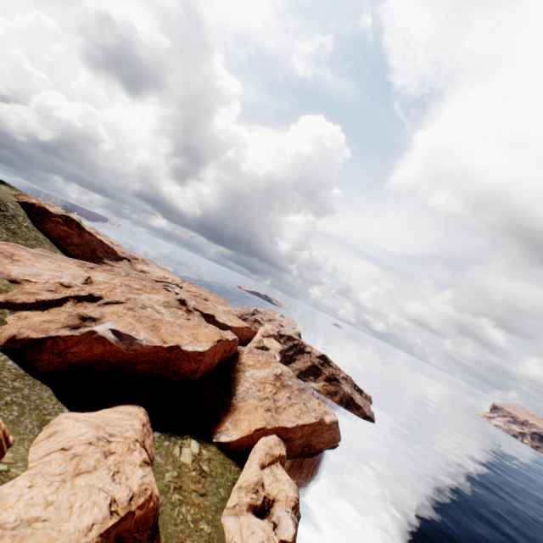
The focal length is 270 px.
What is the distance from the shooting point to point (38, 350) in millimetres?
28000

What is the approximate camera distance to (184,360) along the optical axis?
130 feet

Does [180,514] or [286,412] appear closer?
[180,514]

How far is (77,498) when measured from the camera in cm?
1705

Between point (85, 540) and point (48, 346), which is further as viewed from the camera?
point (48, 346)

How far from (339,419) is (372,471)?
16.2m

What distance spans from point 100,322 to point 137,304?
1149 cm

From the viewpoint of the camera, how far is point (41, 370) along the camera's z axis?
27.5 m

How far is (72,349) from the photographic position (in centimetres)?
2861

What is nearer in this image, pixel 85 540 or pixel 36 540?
pixel 36 540

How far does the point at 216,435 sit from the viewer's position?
123 feet

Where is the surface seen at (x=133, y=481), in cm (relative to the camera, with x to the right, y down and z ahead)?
(-990, 1508, 1950)

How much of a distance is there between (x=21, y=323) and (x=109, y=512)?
2275 cm

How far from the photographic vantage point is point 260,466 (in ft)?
108

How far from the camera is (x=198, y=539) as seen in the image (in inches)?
901

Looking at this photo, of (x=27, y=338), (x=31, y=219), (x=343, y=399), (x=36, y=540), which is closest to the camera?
(x=36, y=540)

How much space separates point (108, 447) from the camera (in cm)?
2141

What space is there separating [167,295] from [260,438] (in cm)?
3823

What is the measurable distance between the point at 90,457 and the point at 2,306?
22.5 meters

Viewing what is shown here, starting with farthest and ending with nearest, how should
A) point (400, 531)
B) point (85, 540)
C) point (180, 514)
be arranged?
point (400, 531) > point (180, 514) > point (85, 540)

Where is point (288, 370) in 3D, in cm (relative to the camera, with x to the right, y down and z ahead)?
(374, 2126, 5841)

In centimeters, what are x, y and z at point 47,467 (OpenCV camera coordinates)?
(-1504, 1321, 1827)

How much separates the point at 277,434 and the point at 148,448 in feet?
63.3
